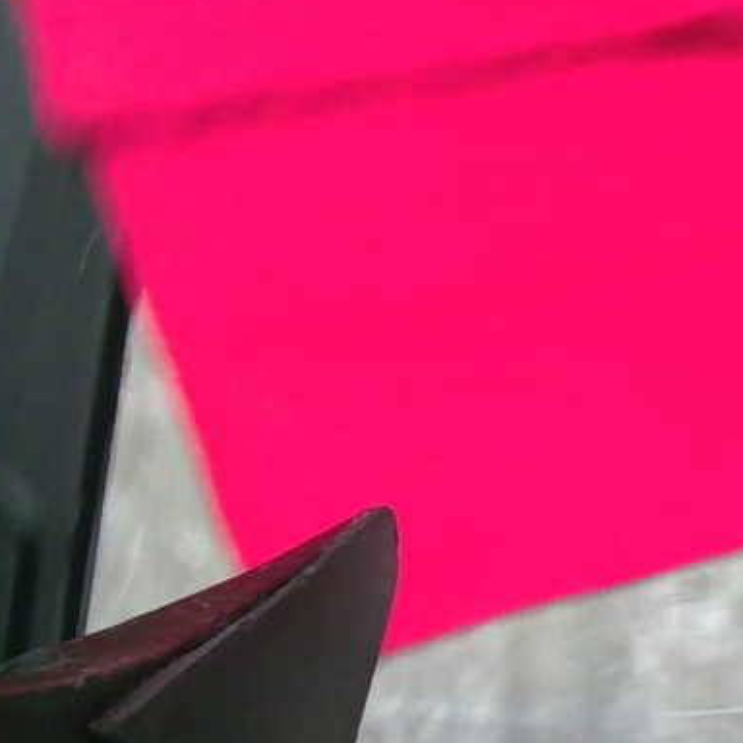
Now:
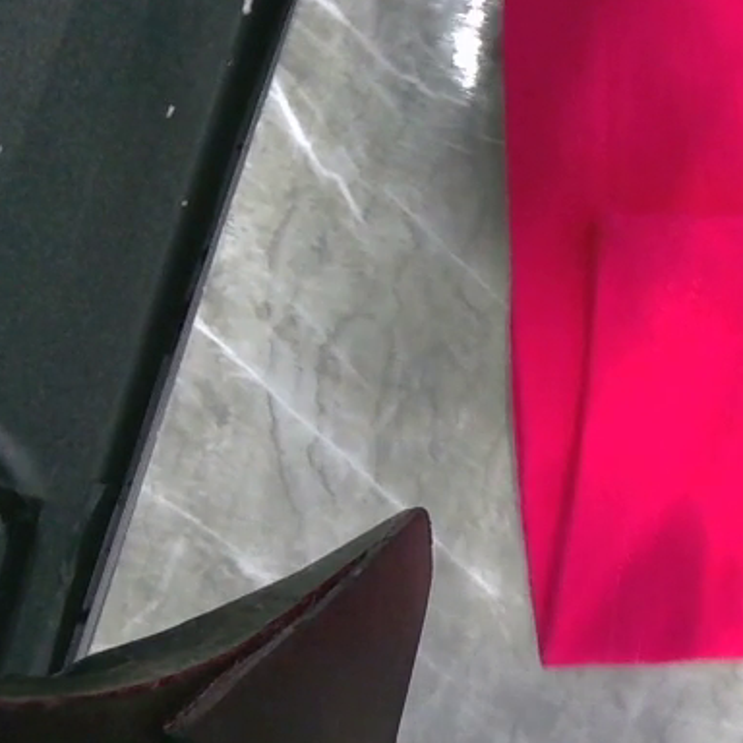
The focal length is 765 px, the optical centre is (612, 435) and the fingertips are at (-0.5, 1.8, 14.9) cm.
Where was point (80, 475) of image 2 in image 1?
[62, 504]
